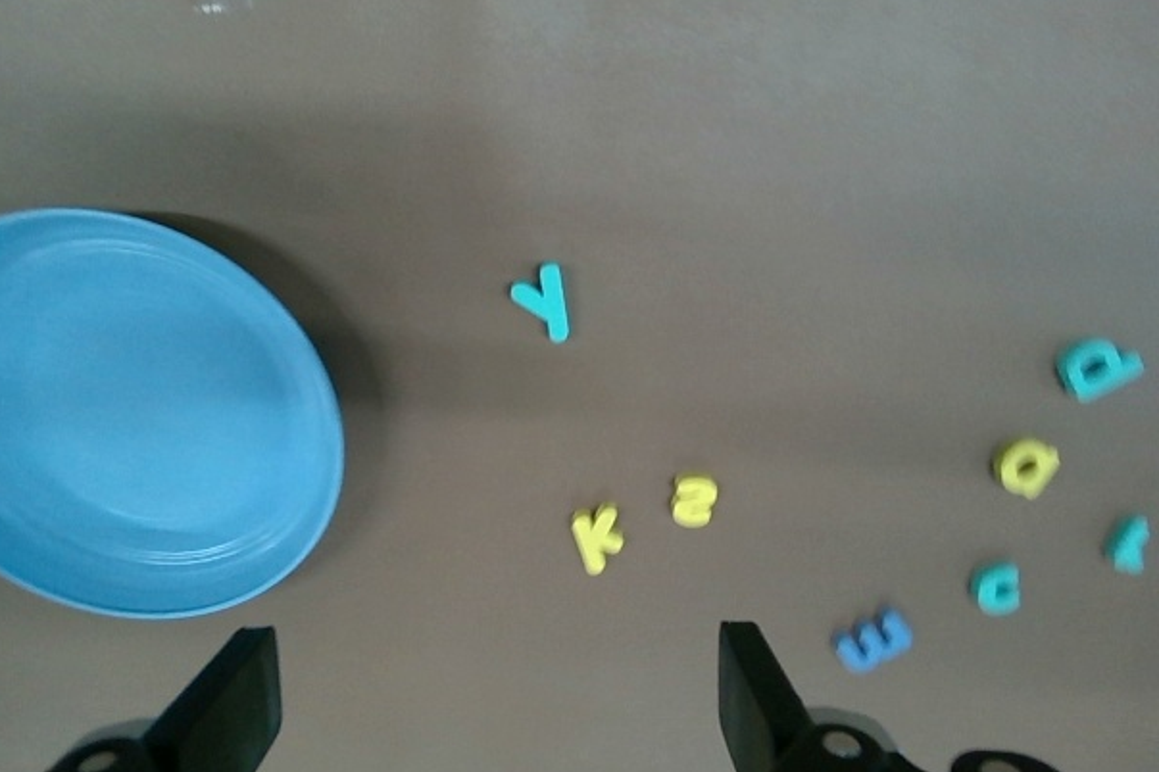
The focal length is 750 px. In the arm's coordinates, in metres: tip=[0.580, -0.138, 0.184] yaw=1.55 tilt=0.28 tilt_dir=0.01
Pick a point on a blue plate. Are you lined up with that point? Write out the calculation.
Blue plate: at (135, 438)
Going straight down, the gripper lands at: (522, 343)
Offset right in the image ≈ -0.185 m
Offset up in the image ≈ -0.043 m
Image right, in the arm's axes = (cos(yaw), sin(yaw)) = (cos(1.55), sin(1.55)) = (0.021, 1.000)
Image up, in the arm's axes = (-sin(yaw), cos(yaw)) = (-1.000, 0.021)
Move = offset right * image right + offset up * image up = -0.185 * (0.021, 1.000) + (-0.043) * (-1.000, 0.021) = (0.039, -0.186) m
Target = tip + move = (0.580, -0.138) + (0.039, -0.186) = (0.619, -0.324) m
Distance to move = sqrt(0.039^2 + (-0.186)^2) = 0.190 m
Lined up (within 0.02 m)? 0.190 >= 0.02, so no
